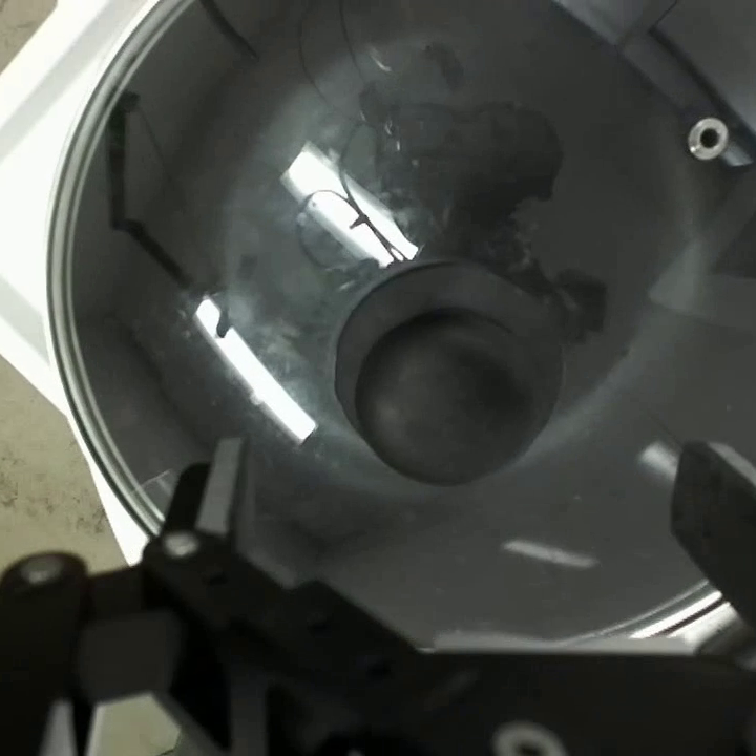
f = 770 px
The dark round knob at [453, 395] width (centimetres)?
I'd estimate 4.4 centimetres.
